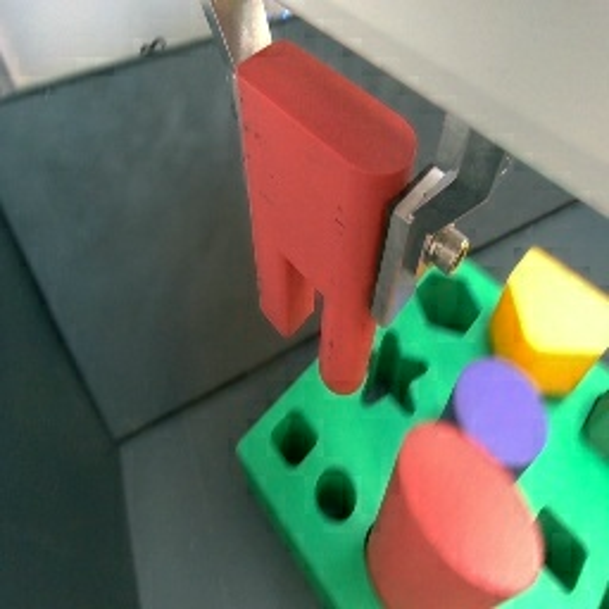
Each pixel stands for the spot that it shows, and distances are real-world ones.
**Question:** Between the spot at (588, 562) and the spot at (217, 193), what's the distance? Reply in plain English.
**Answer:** Best guess: 311 mm.

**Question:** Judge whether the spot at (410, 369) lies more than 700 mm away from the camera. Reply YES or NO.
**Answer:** NO.

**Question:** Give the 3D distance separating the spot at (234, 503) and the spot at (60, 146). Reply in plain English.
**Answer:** approx 239 mm

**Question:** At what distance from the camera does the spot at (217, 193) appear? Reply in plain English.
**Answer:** 311 mm.

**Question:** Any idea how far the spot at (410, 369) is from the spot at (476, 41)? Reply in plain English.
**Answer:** Looks like 246 mm.

